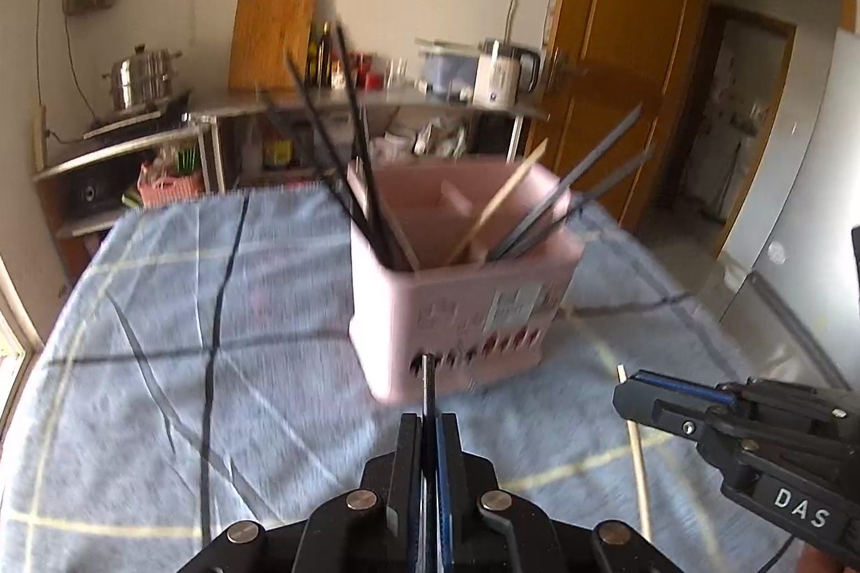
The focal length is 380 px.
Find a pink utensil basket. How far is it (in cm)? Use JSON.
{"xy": [478, 315], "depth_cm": 24.3}
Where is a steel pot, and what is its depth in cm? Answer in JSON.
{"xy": [154, 77], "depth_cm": 80.4}
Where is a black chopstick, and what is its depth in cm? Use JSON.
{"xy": [544, 206], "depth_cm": 19.6}
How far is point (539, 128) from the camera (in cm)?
129.1
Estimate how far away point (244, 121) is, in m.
1.162
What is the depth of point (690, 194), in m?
2.780
